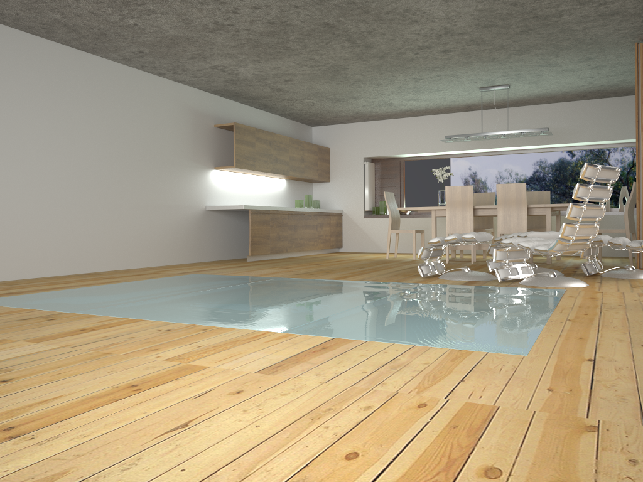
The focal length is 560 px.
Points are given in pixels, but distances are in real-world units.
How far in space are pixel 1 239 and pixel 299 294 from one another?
3.12 meters

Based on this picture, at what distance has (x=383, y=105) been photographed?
29.7ft

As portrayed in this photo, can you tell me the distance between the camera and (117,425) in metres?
1.42

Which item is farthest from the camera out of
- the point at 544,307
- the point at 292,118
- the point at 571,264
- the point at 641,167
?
the point at 292,118

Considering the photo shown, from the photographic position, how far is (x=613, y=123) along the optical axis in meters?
8.55

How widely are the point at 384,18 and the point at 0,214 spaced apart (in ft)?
13.4

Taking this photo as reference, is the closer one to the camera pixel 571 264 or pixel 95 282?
pixel 95 282

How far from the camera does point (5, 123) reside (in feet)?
17.5

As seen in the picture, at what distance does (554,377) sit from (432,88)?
21.6 ft

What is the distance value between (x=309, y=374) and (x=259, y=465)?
730mm

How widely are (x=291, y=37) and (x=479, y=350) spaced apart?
437cm

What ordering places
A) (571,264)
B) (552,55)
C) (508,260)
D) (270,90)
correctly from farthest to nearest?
(270,90)
(571,264)
(552,55)
(508,260)

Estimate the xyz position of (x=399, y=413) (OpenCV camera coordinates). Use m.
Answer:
(0.21, 0.51, 1.50)

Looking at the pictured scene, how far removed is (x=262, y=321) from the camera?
9.69ft

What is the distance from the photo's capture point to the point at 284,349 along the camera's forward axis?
2292 millimetres

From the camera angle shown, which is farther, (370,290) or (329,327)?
(370,290)

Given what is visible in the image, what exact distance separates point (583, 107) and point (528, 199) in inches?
67.7

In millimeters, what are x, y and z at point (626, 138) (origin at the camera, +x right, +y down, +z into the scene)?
(4641, -1309, 8474)

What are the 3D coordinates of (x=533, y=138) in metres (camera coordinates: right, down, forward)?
(3.46, -1.40, 9.08)

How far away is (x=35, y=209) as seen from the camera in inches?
221

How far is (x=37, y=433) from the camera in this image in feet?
4.49

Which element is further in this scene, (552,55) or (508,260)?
(552,55)

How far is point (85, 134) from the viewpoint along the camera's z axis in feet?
20.2
